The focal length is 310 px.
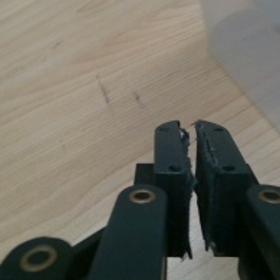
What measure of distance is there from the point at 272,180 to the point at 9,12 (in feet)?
0.94

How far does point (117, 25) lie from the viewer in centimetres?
26.1

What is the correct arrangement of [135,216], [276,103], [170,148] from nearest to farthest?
[135,216] < [170,148] < [276,103]

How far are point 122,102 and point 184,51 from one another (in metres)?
0.06

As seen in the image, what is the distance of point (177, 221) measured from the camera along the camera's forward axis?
79 millimetres

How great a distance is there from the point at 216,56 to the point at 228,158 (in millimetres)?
149

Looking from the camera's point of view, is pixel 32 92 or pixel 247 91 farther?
pixel 32 92

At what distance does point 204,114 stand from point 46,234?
12.8cm

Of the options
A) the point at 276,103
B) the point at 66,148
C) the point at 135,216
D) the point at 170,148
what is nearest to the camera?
the point at 135,216

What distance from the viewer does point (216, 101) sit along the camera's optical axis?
0.675 feet

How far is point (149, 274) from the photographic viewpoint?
0.170 feet

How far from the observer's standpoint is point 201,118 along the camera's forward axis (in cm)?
20.4

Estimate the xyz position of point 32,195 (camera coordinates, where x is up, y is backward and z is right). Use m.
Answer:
(-0.038, -0.216, -0.073)

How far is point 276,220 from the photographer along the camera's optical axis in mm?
63

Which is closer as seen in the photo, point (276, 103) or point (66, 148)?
point (276, 103)

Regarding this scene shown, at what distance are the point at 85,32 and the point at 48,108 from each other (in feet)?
0.25

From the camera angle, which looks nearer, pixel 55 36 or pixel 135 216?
pixel 135 216

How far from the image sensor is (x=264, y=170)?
0.18m

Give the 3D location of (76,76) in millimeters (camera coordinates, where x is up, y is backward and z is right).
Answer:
(51, -249, -50)

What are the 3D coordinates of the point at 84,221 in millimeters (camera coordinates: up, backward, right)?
(-51, -199, -35)

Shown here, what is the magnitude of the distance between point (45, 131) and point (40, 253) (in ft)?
0.61

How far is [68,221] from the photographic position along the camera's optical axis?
0.20m

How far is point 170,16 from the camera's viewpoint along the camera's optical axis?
0.814 feet
